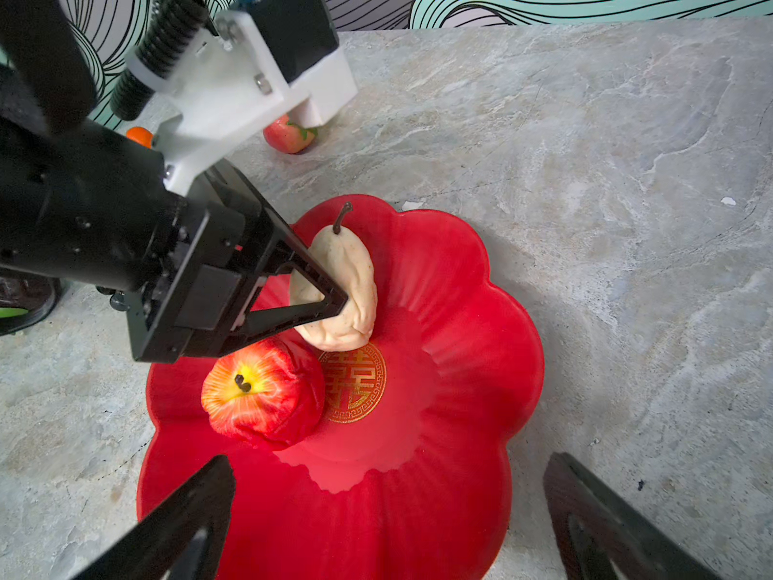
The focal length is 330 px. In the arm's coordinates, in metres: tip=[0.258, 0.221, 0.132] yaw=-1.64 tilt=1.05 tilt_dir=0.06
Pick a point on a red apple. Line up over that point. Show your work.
Red apple: pixel (264, 385)
Going straight down, the gripper lands at: (424, 491)
Offset right in the picture ≈ -0.086 m
Offset up in the picture ≈ 0.047 m
Picture right, in the arm's axes = (cos(yaw), sin(yaw)) = (cos(-1.64), sin(-1.64)) = (-0.069, -0.998)
Picture up, in the arm's axes = (-sin(yaw), cos(yaw)) = (0.998, -0.069)
Move = offset right × picture right + offset up × picture up = -0.086 × (-0.069, -0.998) + 0.047 × (0.998, -0.069) = (0.053, 0.083) m
New position = tip + move = (0.258, 0.221) + (0.053, 0.083) = (0.311, 0.304) m
Distance to move = √(0.053² + 0.083²) = 0.098 m
Already lined up (within 0.02 m)? 0.098 ≥ 0.02, so no
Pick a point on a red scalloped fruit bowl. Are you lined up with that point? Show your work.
Red scalloped fruit bowl: pixel (386, 498)
Going straight down, the gripper lands at: (424, 491)
Offset right in the picture ≈ -0.024 m
Offset up in the picture ≈ -0.004 m
Picture right, in the arm's axes = (cos(yaw), sin(yaw)) = (cos(-1.64), sin(-1.64)) = (-0.069, -0.998)
Picture up, in the arm's axes = (-sin(yaw), cos(yaw)) = (0.998, -0.069)
Move = offset right × picture right + offset up × picture up = -0.024 × (-0.069, -0.998) + (-0.004) × (0.998, -0.069) = (-0.002, 0.024) m
New position = tip + move = (0.258, 0.221) + (-0.002, 0.024) = (0.256, 0.245) m
Distance to move = √((-0.002)² + 0.024²) = 0.024 m
Lined up (within 0.02 m)? 0.024 ≥ 0.02, so no
